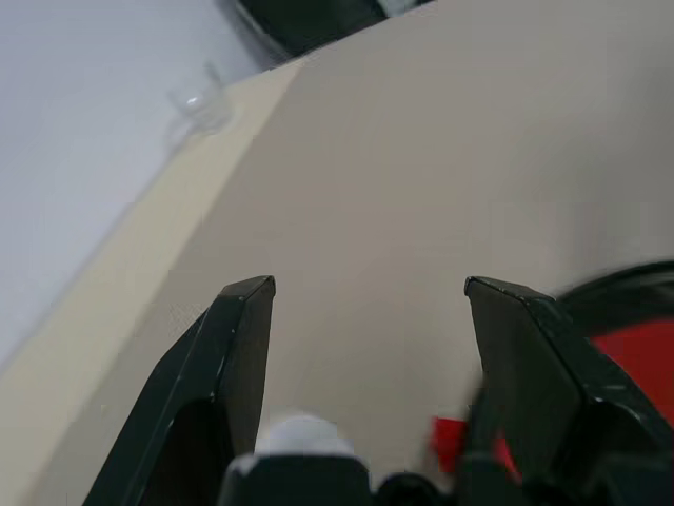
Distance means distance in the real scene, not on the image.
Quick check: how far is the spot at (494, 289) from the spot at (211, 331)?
Around 5.9 centimeters.
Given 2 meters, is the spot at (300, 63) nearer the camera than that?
Yep.
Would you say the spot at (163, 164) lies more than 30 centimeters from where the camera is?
Yep.
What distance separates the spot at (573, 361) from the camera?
Around 6.3 centimeters.
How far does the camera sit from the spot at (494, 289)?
Around 9.0 centimeters.
